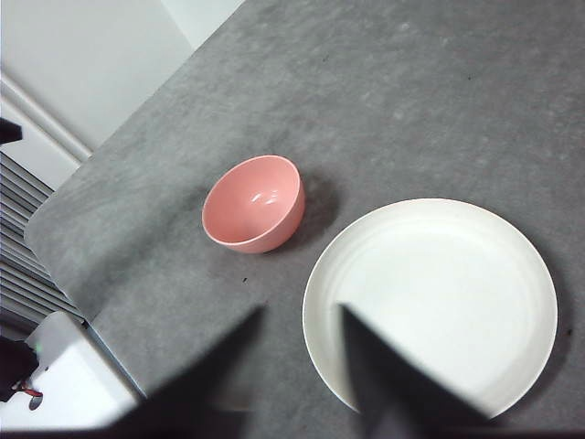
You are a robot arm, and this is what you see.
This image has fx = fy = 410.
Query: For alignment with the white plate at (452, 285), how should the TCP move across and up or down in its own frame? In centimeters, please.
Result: 13.1 to the right, 11.2 down
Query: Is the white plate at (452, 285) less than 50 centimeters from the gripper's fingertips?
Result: yes
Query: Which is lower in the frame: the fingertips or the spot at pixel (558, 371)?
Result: the spot at pixel (558, 371)
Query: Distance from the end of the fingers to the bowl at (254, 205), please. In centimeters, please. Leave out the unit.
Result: 39.0
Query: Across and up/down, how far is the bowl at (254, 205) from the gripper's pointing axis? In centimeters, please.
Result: 5.6 to the left, 9.6 down
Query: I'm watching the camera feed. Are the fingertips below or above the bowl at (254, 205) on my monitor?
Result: below
